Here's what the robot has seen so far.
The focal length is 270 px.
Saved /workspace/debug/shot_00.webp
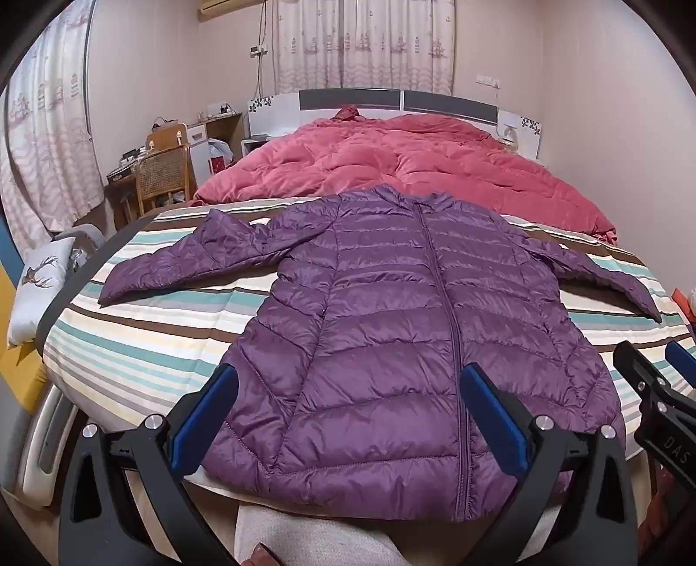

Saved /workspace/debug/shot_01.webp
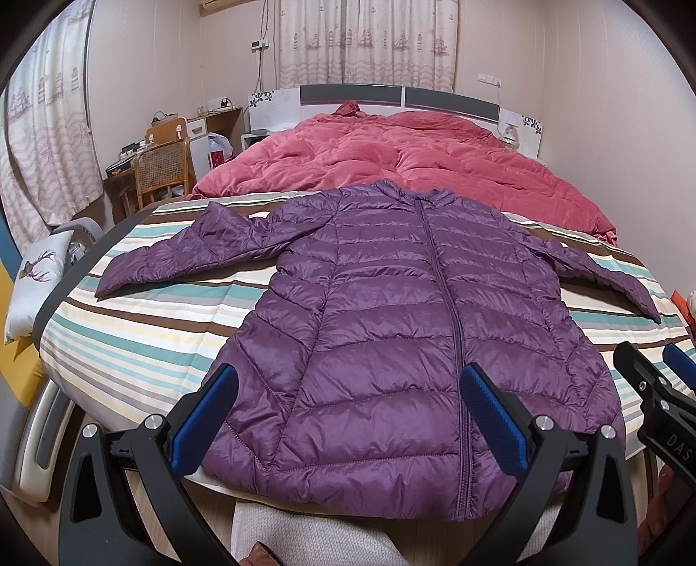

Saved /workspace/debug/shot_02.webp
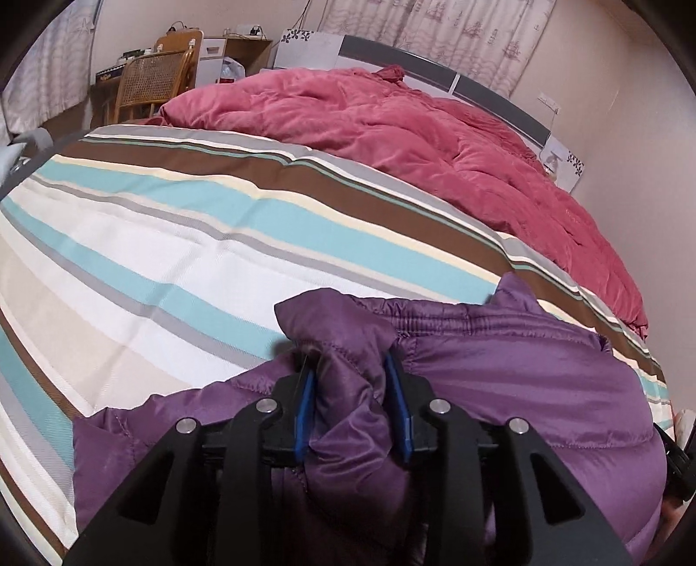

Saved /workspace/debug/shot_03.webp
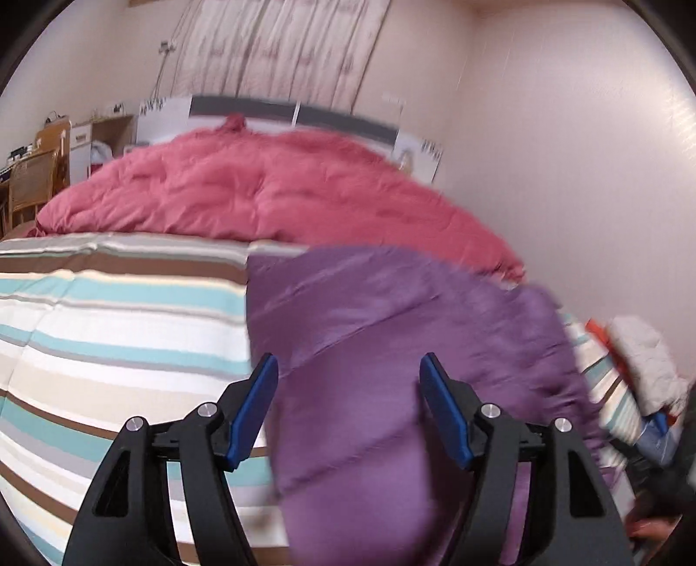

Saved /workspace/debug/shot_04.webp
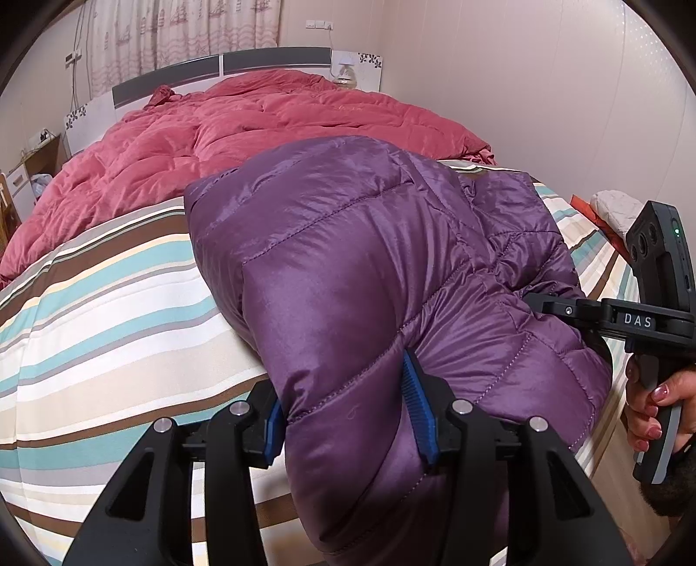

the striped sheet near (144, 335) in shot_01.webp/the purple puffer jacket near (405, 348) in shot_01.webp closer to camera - the purple puffer jacket
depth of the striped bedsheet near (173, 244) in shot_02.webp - 5.6 inches
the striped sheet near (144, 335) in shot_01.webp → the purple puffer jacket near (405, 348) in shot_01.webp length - 13.5 inches
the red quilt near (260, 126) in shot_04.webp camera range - 23.7 inches
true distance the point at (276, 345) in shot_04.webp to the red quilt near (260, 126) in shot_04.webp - 28.3 inches
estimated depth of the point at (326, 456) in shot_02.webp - 3.0 inches
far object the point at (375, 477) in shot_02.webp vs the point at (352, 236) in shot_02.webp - the point at (352, 236) in shot_02.webp
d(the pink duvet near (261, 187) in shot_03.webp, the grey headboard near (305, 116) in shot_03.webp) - 65.2 inches
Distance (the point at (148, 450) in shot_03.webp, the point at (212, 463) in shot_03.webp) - 1.0 inches
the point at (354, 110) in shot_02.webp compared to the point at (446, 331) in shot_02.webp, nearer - the point at (446, 331) in shot_02.webp
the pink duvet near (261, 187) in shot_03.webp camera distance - 27.9 inches
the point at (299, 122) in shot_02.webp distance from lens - 14.5 inches
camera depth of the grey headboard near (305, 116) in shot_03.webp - 73.7 inches
